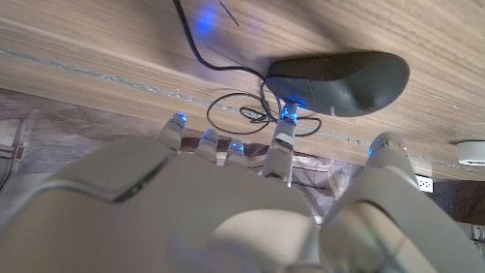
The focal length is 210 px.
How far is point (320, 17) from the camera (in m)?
0.122
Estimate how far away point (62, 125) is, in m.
0.435
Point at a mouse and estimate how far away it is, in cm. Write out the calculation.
Pixel: (341, 84)
Edge pixels: (334, 53), (341, 116)
Size in pixels = √((341 − 334)² + (116 − 53)²) = 63 px
True size ≈ 4.5 cm
Distance from the camera = focal length × true size ÷ size in pixels = 210 × 4.5 ÷ 63 = 15.0 cm
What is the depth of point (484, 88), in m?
0.168
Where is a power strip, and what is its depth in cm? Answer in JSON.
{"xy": [425, 181], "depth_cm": 75.5}
